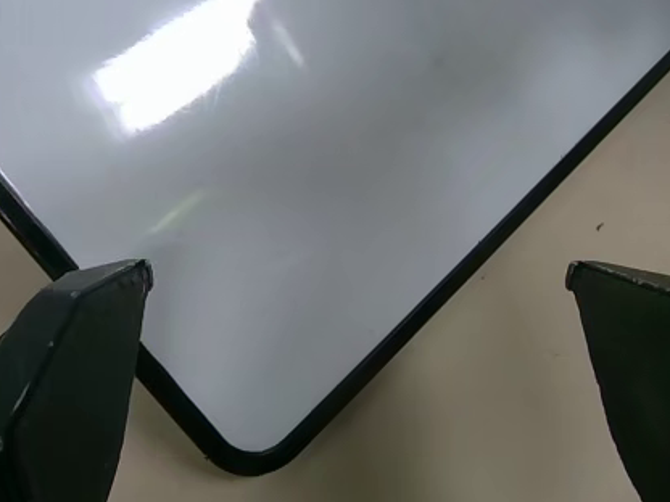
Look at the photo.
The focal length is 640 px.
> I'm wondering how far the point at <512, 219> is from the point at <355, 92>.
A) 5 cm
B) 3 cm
A
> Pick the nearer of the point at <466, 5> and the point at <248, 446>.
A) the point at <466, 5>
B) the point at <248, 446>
B
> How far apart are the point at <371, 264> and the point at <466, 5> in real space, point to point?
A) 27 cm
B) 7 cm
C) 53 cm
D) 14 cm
B
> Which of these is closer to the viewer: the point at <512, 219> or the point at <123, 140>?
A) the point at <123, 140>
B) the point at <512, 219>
A
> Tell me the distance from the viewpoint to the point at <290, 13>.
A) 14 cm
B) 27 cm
A
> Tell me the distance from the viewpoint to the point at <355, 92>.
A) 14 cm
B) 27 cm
A
